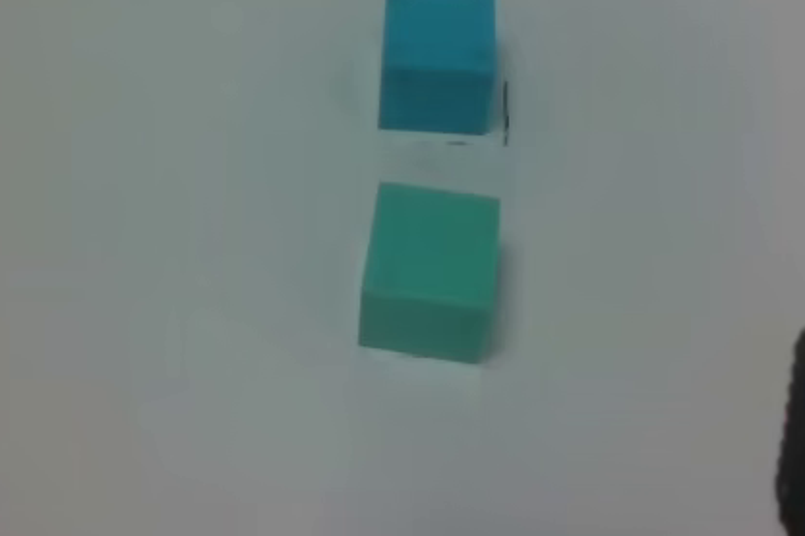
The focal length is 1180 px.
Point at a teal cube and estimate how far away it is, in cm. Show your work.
Pixel: (432, 256)
Edge pixels: (420, 354), (444, 191)
Span in pixels = sqrt((444 - 420)^2 + (354 - 191)^2) = 165 px
True span ≈ 5.3 cm
Depth = focal length * true span / span in pixels = 1180 * 5.3 / 165 = 37.9 cm
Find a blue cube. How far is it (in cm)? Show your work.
Pixel: (438, 76)
Edge pixels: (384, 55), (494, 60)
Span in pixels = sqrt((494 - 384)^2 + (60 - 55)^2) = 110 px
True span ≈ 3.9 cm
Depth = focal length * true span / span in pixels = 1180 * 3.9 / 110 = 41.8 cm
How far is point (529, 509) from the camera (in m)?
0.355
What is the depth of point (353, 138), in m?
0.438
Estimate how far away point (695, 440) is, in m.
0.369
